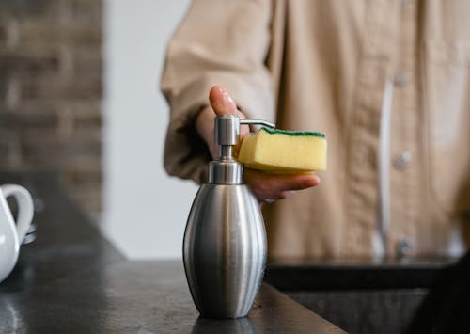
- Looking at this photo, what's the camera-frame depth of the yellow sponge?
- approximately 121 cm
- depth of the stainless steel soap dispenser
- approximately 120 cm
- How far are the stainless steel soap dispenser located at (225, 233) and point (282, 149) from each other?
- approximately 10 cm
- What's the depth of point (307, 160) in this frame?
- approximately 122 cm
